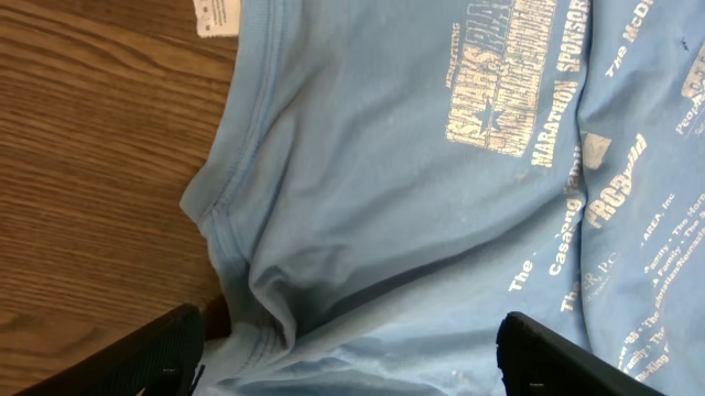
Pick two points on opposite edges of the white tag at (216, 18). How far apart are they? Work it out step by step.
True span ≈ 2.1 cm
Edge pixels: (197, 18), (239, 18)
Apparent span = 239 − 197 = 42 px
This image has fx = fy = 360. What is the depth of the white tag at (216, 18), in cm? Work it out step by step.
Distance = focal length × true span ÷ apparent span = 360 × 2.1 ÷ 42 = 18.0 cm
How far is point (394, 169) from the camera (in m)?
0.20
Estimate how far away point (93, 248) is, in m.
0.19
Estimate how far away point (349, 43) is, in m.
0.19
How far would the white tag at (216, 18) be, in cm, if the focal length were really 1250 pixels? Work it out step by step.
Distance = focal length × true span ÷ apparent span = 1250 × 2.1 ÷ 42 = 62.5 cm
